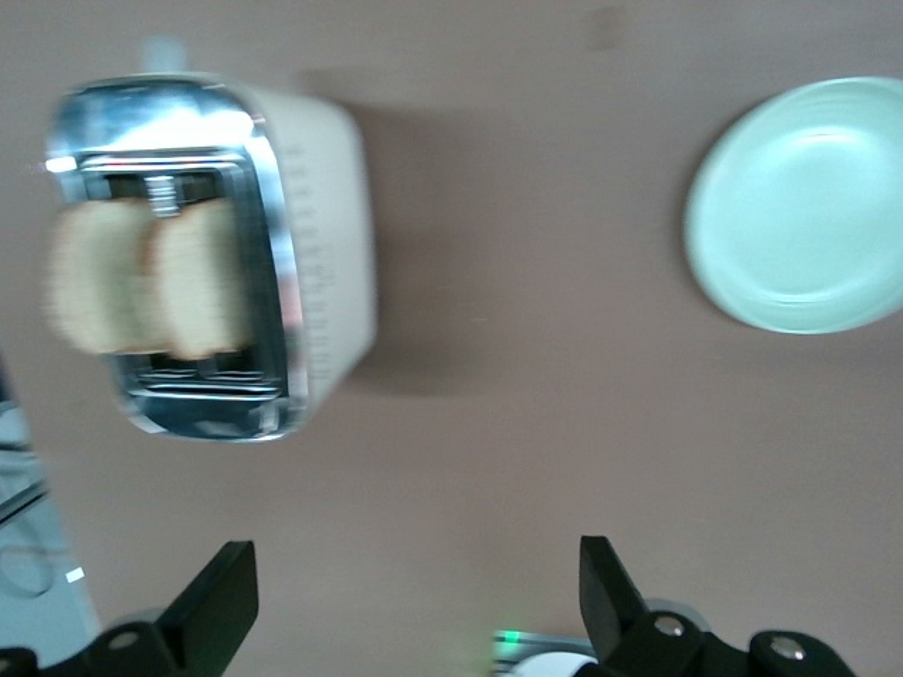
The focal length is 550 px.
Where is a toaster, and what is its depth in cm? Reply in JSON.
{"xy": [177, 141], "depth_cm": 32.6}
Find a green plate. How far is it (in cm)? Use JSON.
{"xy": [795, 233], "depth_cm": 45.5}
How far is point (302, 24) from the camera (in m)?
0.46
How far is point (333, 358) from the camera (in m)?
0.43
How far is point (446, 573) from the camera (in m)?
0.65
